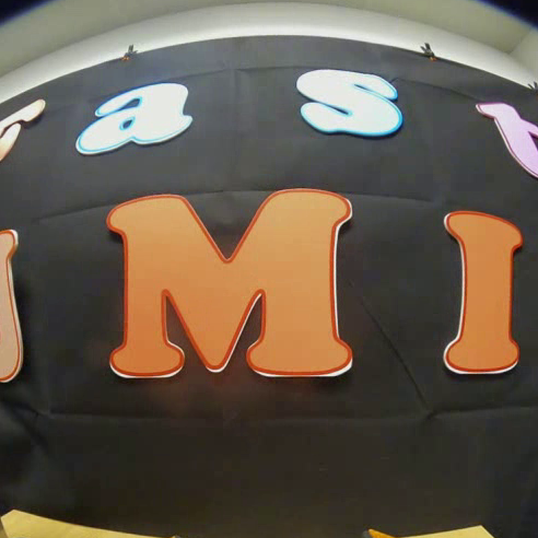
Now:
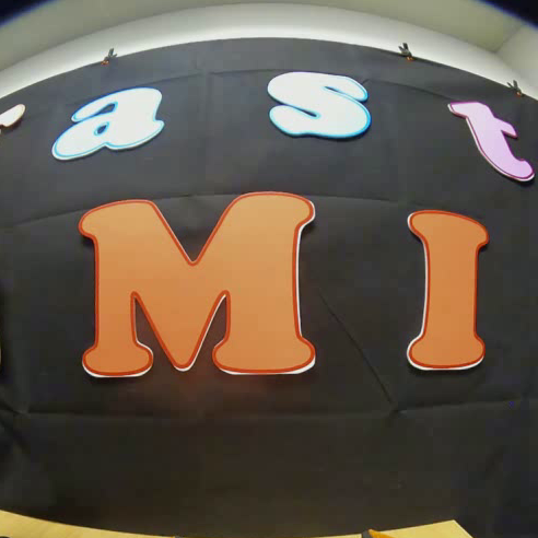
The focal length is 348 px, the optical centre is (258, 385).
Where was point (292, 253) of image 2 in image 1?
[329, 251]
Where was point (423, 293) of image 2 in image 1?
[460, 295]
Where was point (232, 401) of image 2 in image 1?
[265, 404]
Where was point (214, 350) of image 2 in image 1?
[248, 351]
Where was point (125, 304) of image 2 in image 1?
[155, 302]
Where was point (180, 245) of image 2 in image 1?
[214, 242]
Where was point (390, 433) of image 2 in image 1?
[424, 438]
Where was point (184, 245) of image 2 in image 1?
[217, 242]
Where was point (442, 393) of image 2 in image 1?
[476, 397]
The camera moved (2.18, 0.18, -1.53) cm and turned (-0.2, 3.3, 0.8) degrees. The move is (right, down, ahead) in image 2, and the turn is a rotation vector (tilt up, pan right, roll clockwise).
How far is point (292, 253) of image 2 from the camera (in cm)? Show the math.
Match in image 1: (329, 251)
Lens distortion: too large to triangulate
Depth by eye ~ 47.3 cm
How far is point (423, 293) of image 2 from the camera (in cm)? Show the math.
Match in image 1: (460, 295)
Lens distortion: too large to triangulate
Depth by eye ~ 49.3 cm
